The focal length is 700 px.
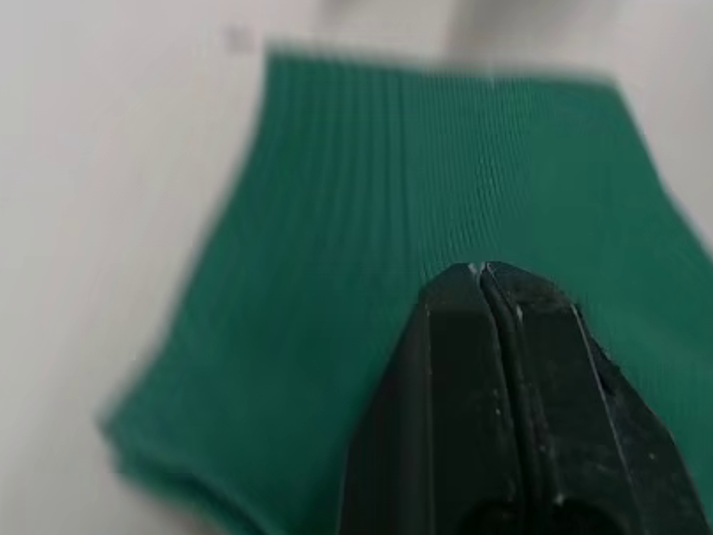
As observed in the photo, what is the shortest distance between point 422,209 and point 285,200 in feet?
0.083

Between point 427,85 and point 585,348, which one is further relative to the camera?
point 427,85

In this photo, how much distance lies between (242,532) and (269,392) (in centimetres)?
1.9

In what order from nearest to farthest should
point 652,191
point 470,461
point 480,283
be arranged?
point 470,461 → point 480,283 → point 652,191

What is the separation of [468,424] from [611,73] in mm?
133

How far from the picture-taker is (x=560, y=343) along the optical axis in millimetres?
69

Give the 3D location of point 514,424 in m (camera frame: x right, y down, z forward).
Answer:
(0.014, 0.014, 0.061)

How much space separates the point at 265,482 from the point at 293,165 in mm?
62

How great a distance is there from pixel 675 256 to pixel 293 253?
7.0cm

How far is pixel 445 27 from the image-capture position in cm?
17.4

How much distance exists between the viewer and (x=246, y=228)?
0.127m

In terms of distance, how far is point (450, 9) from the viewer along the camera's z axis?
0.178 metres

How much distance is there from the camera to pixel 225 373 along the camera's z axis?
10.6 centimetres

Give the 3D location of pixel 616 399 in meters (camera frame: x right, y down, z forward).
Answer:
(0.024, 0.012, 0.065)

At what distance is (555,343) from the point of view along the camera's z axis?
0.069 metres

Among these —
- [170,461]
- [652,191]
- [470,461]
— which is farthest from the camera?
[652,191]

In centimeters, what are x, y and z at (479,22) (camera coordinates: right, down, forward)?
(3.2, -6.4, 17.5)

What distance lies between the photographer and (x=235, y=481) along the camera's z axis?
9.6 centimetres

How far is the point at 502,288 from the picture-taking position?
7.7 cm

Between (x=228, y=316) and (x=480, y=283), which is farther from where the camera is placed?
(x=228, y=316)

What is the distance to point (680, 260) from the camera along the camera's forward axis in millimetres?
125

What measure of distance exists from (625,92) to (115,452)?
0.134m

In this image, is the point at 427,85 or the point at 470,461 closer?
the point at 470,461
